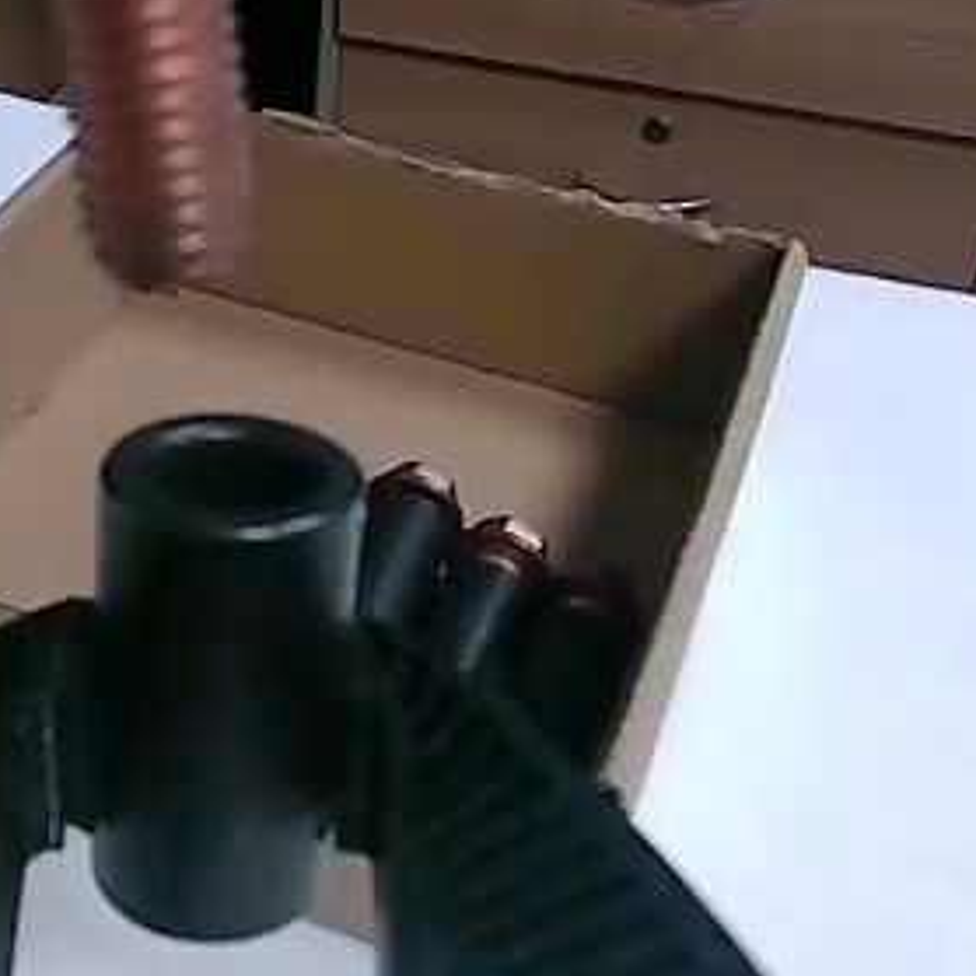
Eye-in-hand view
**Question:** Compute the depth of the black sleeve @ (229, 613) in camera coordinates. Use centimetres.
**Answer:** Roughly 11.9 cm.

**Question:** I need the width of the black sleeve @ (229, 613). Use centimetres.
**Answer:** It measures about 2.0 cm.

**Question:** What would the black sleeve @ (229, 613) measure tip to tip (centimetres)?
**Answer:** It's 4.4 cm long.

